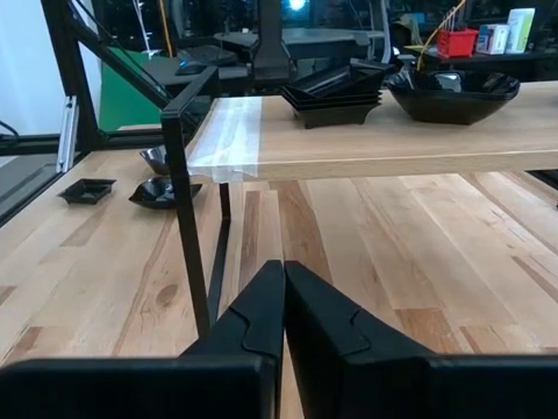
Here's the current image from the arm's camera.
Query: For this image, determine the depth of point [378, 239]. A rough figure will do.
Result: about 42 centimeters
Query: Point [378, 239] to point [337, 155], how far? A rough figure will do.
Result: about 22 centimeters
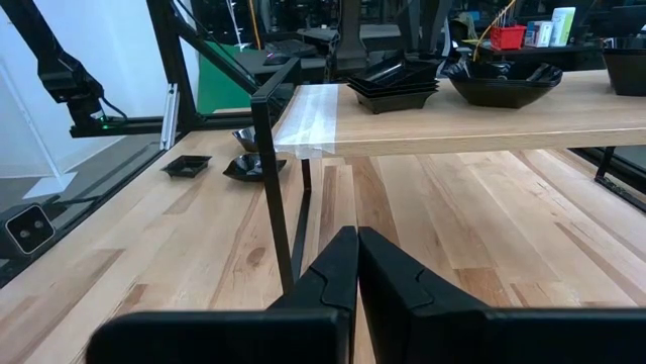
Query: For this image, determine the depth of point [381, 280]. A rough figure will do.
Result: about 7 centimeters
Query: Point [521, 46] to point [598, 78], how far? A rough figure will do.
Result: about 301 centimeters
